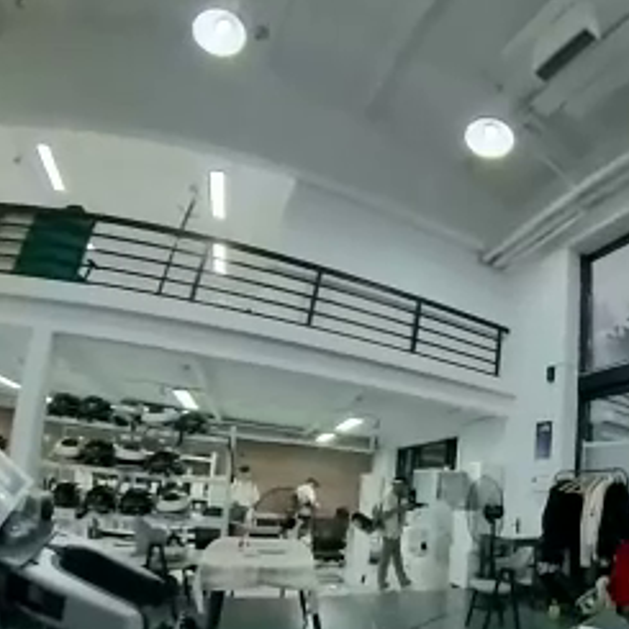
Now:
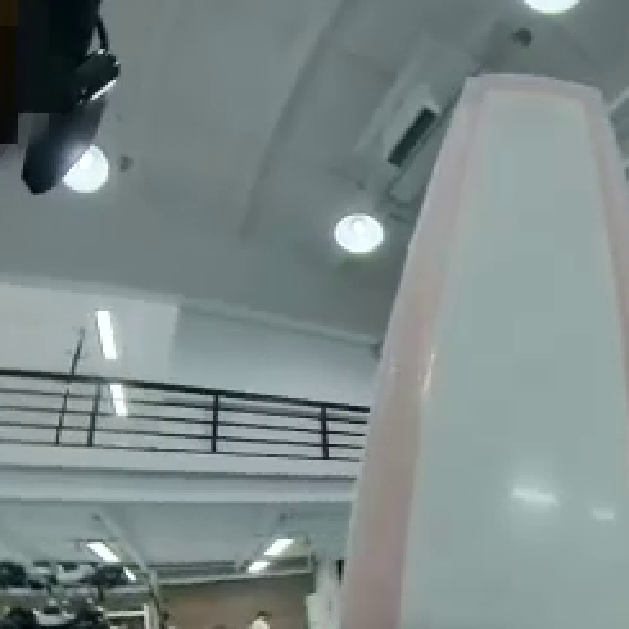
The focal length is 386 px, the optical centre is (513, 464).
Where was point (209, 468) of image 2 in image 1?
[300, 340]
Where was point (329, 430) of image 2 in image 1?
[421, 325]
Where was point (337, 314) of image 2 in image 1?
[452, 213]
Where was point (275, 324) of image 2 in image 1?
[388, 212]
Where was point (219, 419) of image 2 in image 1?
[318, 295]
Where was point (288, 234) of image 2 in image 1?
[417, 127]
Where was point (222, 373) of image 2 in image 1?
[328, 250]
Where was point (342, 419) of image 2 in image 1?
[435, 318]
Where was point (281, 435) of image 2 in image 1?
[374, 321]
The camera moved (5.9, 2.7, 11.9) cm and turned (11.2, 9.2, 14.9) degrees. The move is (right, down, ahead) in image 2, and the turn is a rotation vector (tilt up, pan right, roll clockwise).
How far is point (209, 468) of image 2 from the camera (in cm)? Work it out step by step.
Same point in image 1: (300, 340)
Lens distortion: too large to triangulate
Depth by eye: about 323.7 cm
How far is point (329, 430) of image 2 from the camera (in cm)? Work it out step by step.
Same point in image 1: (421, 325)
Lens distortion: too large to triangulate
Depth by eye: about 456.9 cm
